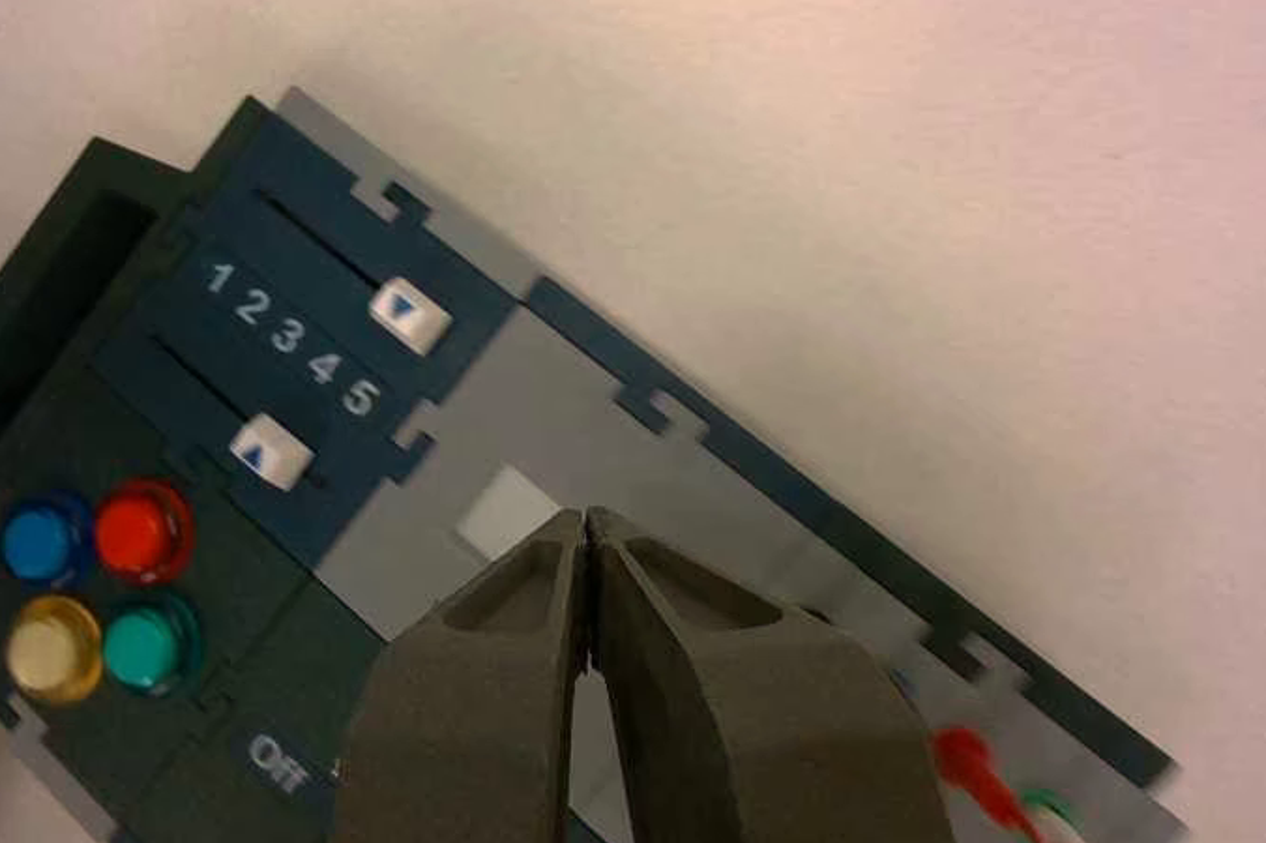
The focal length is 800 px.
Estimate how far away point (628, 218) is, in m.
0.31
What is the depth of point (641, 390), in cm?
21.8
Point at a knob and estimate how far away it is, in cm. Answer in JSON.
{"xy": [411, 313], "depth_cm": 21.5}
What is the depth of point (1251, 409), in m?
0.27
